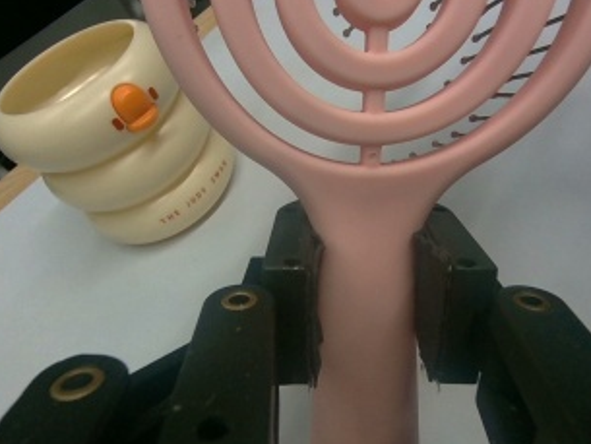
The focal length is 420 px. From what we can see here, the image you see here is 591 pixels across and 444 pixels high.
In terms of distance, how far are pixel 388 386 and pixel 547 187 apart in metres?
0.157

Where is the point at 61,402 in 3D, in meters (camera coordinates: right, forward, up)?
(-0.030, 0.056, -0.023)

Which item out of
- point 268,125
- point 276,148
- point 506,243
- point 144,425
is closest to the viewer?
point 144,425

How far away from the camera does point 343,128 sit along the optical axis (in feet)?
0.247

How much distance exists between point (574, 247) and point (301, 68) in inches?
9.19

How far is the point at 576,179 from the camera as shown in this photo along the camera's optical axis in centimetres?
19.3

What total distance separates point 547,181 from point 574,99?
6.2cm

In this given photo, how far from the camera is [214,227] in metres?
0.258

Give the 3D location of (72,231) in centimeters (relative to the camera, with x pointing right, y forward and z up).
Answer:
(-15.6, 30.5, -0.7)

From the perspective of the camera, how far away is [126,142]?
208mm

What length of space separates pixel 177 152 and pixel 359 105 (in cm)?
12.3

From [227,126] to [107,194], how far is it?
0.169 m

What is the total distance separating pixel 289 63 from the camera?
34.2 centimetres

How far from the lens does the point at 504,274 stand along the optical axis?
17.8 cm

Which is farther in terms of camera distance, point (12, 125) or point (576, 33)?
point (12, 125)

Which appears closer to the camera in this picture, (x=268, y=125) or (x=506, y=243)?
(x=506, y=243)

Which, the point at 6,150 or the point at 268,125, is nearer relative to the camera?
the point at 6,150

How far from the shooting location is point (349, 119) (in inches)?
2.94

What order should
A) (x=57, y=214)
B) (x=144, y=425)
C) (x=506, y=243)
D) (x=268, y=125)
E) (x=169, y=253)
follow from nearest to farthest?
(x=144, y=425) → (x=506, y=243) → (x=169, y=253) → (x=268, y=125) → (x=57, y=214)

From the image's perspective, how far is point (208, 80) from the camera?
7.8 cm

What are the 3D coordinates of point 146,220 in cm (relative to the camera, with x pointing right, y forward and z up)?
(-8.4, 24.3, 0.1)

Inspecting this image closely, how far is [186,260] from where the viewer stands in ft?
0.819

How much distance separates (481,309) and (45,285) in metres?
0.284
